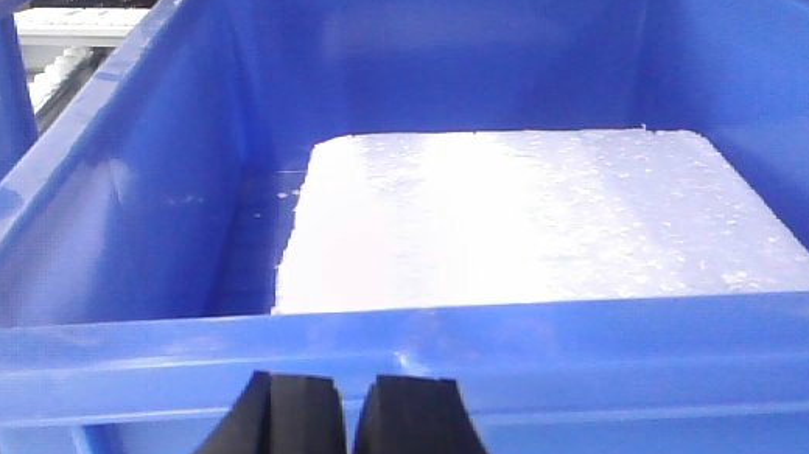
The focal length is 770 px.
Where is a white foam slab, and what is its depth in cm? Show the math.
Location: (411, 220)
Endpoints: (294, 225), (765, 204)
Span in pixels = √((765 - 294)² + (225 - 204)²) = 471 px
Physical span ≈ 23.6 cm
Depth = focal length × physical span / span in pixels = 770 × 23.6 / 471 = 38.6 cm
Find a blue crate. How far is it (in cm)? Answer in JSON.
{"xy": [140, 305], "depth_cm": 32.8}
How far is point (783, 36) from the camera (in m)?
0.40
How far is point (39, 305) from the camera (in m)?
0.23
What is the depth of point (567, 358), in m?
0.16
